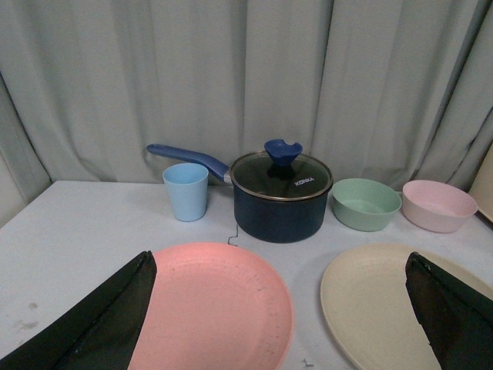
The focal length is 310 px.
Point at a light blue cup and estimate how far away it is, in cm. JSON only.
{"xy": [190, 202], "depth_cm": 51.5}
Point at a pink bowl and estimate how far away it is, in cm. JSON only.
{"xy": [432, 198], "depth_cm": 59.9}
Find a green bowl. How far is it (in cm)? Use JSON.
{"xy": [365, 204], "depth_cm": 59.1}
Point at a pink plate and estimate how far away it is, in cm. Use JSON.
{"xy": [219, 311], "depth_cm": 38.0}
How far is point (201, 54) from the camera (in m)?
0.484
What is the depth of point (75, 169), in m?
0.628
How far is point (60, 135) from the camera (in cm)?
56.8
